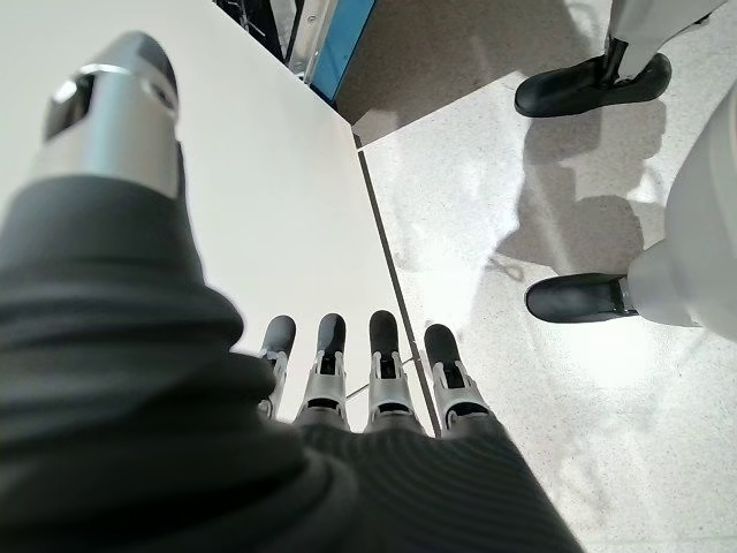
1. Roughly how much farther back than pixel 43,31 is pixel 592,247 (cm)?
27.5 cm.
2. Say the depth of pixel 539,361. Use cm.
49.6 cm.
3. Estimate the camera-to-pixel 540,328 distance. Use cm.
49.5 cm.
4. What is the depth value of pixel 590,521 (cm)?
46.0 cm.
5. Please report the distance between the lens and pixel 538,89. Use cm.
49.2 cm.
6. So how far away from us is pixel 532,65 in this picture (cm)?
50.4 cm.
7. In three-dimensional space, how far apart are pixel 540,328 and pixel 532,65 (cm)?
39.4 cm.
